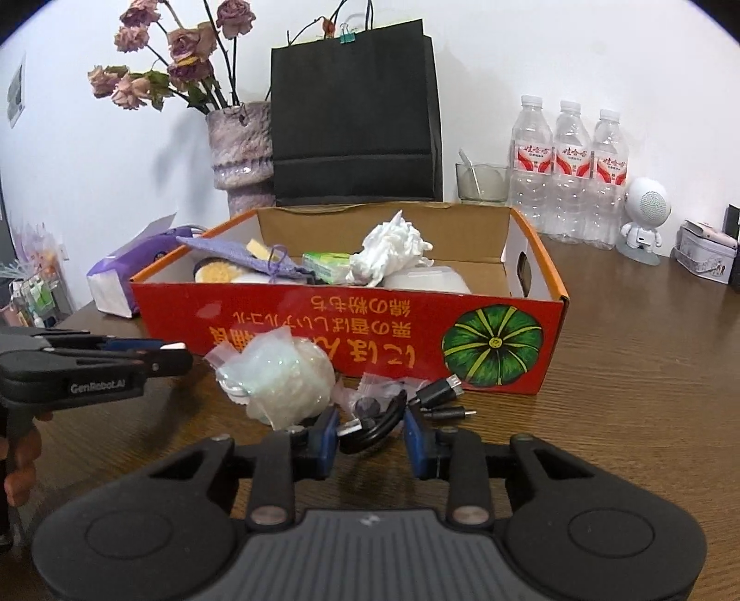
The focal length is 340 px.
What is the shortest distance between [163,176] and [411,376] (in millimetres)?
870

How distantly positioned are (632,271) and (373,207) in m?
0.373

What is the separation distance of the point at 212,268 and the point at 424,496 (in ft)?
0.814

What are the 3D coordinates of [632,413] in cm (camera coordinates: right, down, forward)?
(17.9, 5.4, 18.2)

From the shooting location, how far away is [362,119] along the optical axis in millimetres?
419

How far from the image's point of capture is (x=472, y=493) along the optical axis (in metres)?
0.064

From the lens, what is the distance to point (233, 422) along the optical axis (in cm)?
20.8

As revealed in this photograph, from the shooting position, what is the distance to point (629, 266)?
0.393m

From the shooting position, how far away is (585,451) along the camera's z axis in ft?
0.543

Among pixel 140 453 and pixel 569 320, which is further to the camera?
pixel 569 320

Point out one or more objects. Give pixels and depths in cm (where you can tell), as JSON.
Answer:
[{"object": "red box", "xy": [347, 333], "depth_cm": 21.3}, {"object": "black cable", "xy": [375, 423]}]

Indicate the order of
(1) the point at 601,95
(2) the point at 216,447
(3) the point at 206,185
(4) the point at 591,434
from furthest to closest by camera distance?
(3) the point at 206,185
(1) the point at 601,95
(4) the point at 591,434
(2) the point at 216,447

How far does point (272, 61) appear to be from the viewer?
40.0 centimetres

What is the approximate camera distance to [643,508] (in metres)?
0.046

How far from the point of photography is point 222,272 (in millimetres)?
272

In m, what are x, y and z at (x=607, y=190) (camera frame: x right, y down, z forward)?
(0.360, -0.218, 0.397)

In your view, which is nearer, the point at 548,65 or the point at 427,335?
the point at 427,335

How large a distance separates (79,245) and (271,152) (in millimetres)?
1148
